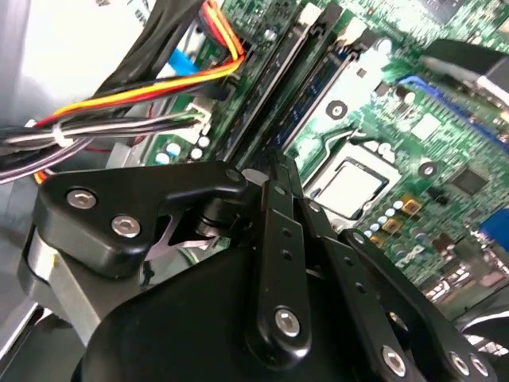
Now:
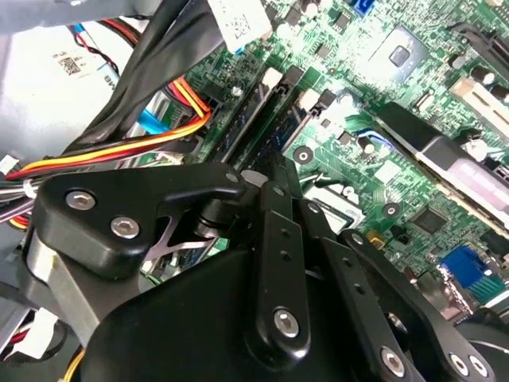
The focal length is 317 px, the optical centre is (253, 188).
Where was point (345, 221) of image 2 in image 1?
[380, 182]
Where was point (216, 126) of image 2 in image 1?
[246, 79]
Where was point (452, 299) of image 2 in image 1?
[492, 266]
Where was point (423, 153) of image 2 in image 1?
[487, 77]
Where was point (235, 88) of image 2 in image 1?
[267, 33]
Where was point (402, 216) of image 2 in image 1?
[440, 177]
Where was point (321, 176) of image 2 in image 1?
[356, 132]
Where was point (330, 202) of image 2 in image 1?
[364, 161]
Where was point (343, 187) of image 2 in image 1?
[379, 144]
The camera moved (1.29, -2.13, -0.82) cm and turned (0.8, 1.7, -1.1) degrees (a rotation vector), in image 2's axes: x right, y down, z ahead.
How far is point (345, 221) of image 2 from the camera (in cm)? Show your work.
In image 1: (380, 182)
Lens distortion: small
Without the rotation = (380, 182) rotated by (-0.8, -1.7, 1.1) degrees = (369, 189)
Disparity in y = 189 - 221 = -32 px
Pixels from centre = 189 - 188 = 1 px
Depth = (focal length * move down - pixels from centre * move ahead) / disparity = (317 * (-2.13) - 1 * (-0.82)) / (-32) = (-675.21 - (-0.82)) / (-32) = -674.39 / (-32) = 21.1 cm
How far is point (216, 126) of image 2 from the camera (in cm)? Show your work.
In image 1: (246, 79)
Lens distortion: small
Without the rotation = (246, 79) rotated by (-0.8, -1.7, 1.1) degrees = (239, 84)
Disparity in y = 84 - 126 = -42 px
Pixels from centre = 84 - 188 = -104 px
Depth = (focal length * move down - pixels from centre * move ahead) / disparity = (317 * (-2.13) - (-104) * (-0.82)) / (-42) = (-675.21 - 85.28) / (-42) = -760.49 / (-42) = 18.1 cm
